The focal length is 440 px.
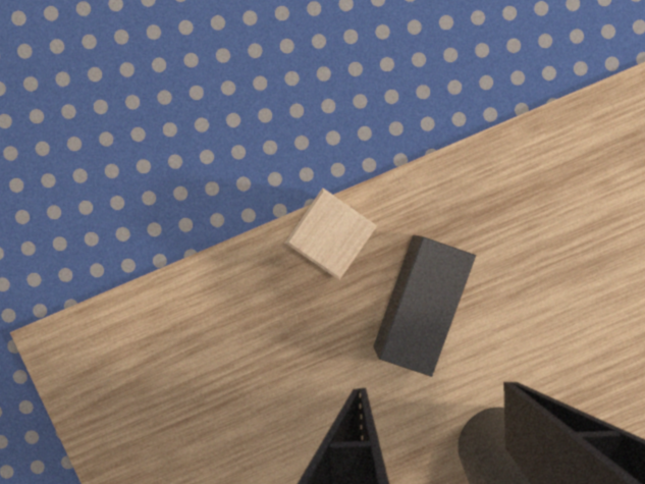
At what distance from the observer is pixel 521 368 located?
0.246 m

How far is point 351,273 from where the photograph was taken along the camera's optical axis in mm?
242

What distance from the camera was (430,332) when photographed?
0.220m

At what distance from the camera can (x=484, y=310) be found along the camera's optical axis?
0.801ft

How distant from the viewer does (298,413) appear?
0.245 metres

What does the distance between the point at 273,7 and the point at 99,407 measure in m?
0.239

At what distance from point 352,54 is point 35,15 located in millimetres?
171

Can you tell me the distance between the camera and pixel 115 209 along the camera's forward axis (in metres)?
0.241

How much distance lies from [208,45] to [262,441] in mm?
220

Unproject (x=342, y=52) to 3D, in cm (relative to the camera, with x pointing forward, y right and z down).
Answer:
(23.9, 1.1, -10.3)

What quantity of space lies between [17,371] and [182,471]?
107 mm

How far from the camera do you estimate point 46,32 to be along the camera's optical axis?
23.6 centimetres

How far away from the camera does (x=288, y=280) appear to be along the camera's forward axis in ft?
0.793

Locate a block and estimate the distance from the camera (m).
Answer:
(423, 305), 0.219 m

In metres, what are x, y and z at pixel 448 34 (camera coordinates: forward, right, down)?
(0.239, 0.069, -0.113)
